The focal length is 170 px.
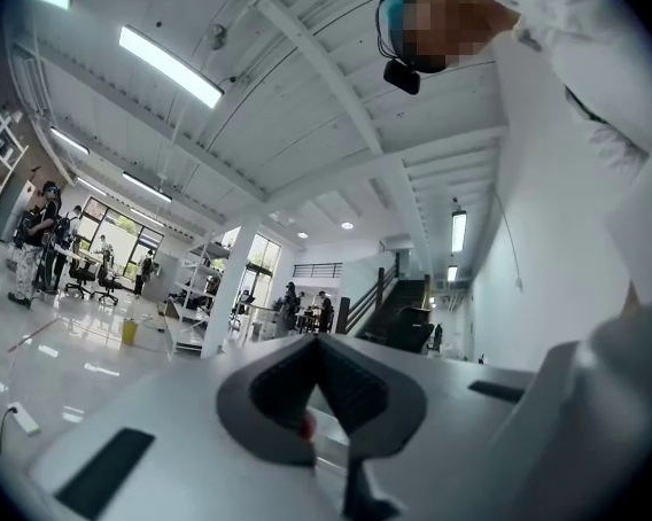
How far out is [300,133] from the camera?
1.578 meters

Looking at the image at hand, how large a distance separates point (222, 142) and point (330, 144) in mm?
1393

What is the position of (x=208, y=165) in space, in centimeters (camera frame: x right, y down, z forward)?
(-158.7, -126.7, 186.0)

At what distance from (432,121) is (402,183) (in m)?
0.748

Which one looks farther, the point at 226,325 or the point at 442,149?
the point at 226,325

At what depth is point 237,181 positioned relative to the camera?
2217 millimetres

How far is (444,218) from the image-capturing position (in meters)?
2.467

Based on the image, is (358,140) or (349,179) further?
(349,179)

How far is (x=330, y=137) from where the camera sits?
5.195 ft

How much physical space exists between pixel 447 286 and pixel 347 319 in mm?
3393

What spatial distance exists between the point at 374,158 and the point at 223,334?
10.123 ft

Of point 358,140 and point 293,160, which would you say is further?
point 293,160

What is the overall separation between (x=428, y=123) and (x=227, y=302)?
3.359 metres

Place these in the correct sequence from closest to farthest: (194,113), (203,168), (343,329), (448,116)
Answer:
(448,116), (194,113), (203,168), (343,329)

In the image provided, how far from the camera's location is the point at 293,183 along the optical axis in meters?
2.290

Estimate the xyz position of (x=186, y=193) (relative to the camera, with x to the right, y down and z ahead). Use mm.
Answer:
(-2909, -1374, 2849)

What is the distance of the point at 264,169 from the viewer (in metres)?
2.138

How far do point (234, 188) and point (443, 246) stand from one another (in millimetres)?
4193

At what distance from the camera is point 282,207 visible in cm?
253.5

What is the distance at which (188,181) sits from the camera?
2511 millimetres

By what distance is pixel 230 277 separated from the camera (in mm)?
2504

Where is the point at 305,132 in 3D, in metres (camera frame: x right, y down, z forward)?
(-0.205, -1.356, 1.558)

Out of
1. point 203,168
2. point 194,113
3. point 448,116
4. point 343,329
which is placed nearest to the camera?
point 448,116
